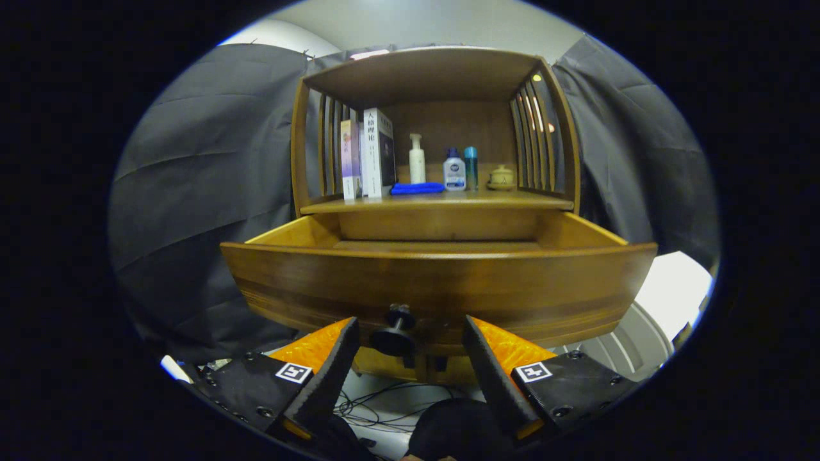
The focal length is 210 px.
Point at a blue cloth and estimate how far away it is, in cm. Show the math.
Pixel: (428, 187)
Edges: (391, 189), (444, 187)
Span in pixels = sqrt((444 - 391)^2 + (189 - 187)^2) = 53 px
True span: about 13.3 cm
Depth = focal length * true span / span in pixels = 210 * 13.3 / 53 = 52.7 cm
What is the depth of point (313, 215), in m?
0.406
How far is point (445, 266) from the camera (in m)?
0.147
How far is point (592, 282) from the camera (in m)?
0.133
